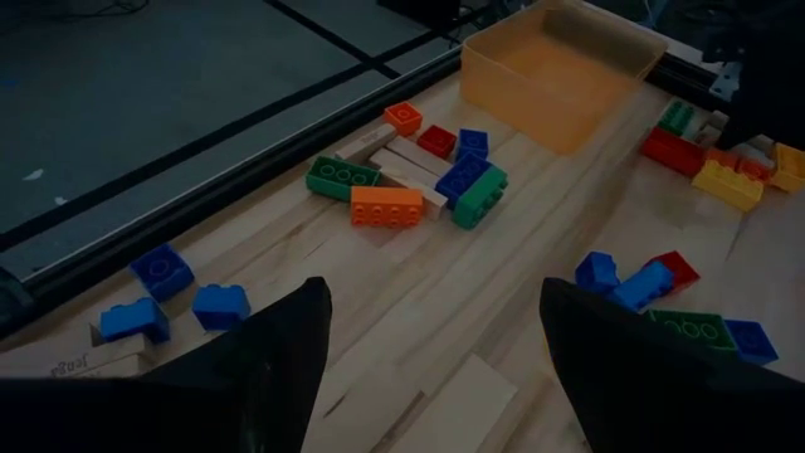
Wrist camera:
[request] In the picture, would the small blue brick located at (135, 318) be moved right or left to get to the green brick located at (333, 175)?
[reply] Right
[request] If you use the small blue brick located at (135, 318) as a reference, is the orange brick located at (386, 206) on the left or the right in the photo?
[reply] Right
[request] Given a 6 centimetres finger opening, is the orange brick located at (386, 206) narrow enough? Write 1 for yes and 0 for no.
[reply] 1
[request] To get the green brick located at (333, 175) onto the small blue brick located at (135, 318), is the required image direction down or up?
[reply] Down
